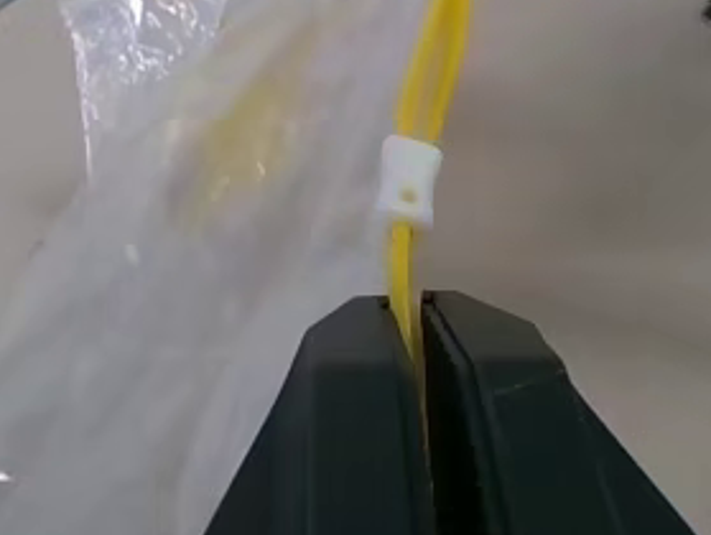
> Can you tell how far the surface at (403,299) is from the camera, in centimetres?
9.4
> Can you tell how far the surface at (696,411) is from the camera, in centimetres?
18.8
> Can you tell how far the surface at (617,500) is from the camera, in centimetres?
6.8
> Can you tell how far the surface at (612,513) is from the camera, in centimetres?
6.7
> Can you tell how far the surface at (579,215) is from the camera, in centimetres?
23.1
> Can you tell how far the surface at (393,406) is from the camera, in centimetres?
7.5
